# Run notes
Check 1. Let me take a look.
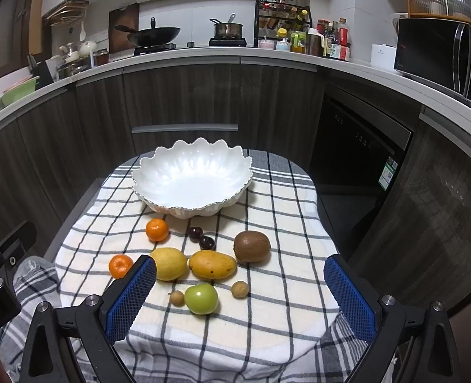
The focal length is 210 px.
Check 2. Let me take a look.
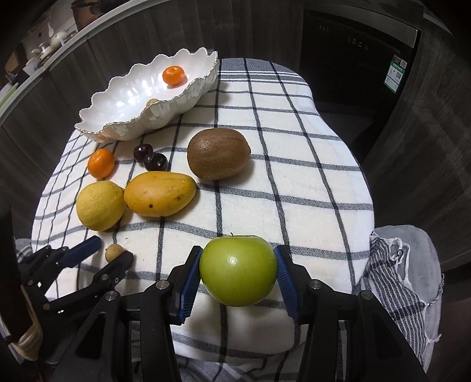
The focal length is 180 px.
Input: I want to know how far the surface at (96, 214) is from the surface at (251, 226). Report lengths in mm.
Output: 156
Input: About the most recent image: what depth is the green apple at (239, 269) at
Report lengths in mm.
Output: 88
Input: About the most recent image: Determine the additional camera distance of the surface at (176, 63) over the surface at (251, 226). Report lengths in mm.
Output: 136
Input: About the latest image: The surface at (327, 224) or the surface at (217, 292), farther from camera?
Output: surface at (327, 224)
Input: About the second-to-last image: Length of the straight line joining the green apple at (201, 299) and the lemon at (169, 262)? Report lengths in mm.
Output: 77
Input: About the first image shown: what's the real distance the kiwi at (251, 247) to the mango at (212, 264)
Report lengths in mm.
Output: 68
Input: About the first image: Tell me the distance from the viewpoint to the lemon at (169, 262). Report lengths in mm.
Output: 289
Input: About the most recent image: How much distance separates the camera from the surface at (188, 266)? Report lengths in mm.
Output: 90
